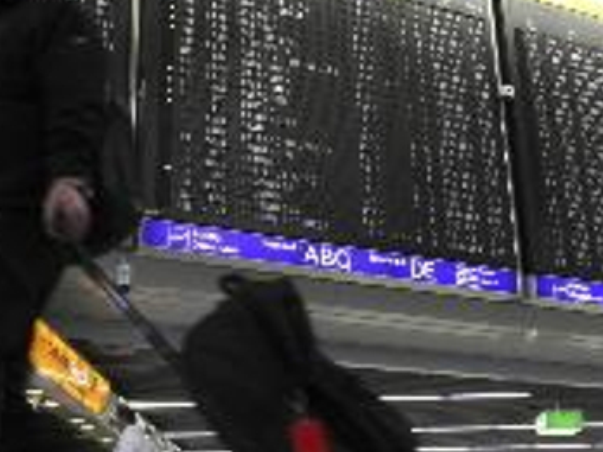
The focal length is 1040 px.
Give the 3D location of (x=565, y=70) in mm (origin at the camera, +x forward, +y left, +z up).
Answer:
(7416, -1736, 1043)

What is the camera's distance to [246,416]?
2.01 metres

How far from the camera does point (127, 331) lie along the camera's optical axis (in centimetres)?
884

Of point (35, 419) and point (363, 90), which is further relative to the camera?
point (363, 90)

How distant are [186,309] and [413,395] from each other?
7.25 meters

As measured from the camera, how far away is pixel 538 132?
7.08 m

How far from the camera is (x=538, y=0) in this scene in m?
7.53

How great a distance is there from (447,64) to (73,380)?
14.7ft

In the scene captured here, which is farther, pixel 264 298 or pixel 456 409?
pixel 456 409

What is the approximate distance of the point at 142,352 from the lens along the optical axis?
10859 millimetres

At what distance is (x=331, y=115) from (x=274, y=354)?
438 centimetres

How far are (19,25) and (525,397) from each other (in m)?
12.6

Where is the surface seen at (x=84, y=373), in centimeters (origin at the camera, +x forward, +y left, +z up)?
(980, 209, -142)

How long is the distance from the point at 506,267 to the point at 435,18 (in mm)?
1727

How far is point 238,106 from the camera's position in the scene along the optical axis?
596 centimetres

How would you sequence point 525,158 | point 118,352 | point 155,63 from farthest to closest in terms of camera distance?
point 118,352
point 525,158
point 155,63

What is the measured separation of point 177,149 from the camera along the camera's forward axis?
5681 millimetres

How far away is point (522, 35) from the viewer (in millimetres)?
7402

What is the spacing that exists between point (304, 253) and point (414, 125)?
1.34 m

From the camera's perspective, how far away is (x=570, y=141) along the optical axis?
718cm

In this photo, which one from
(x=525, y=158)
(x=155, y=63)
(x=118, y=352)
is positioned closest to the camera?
(x=155, y=63)

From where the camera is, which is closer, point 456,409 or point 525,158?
point 525,158

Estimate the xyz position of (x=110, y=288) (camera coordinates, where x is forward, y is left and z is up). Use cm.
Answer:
(220, 41, -13)
